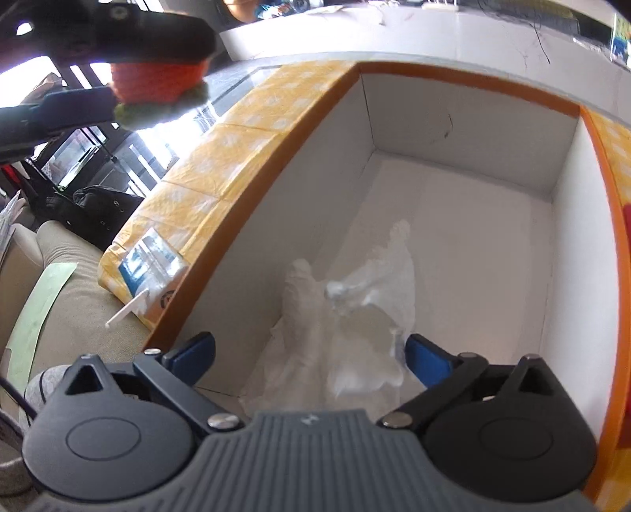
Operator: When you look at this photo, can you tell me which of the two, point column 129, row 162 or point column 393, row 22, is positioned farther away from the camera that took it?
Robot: point column 129, row 162
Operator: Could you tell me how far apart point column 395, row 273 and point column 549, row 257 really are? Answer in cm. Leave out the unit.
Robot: 15.2
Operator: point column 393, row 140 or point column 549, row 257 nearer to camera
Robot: point column 549, row 257
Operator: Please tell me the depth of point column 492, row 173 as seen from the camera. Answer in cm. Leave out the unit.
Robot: 25.5
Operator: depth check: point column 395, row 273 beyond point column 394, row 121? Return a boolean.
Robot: False
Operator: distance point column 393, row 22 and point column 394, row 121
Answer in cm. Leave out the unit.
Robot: 152.4
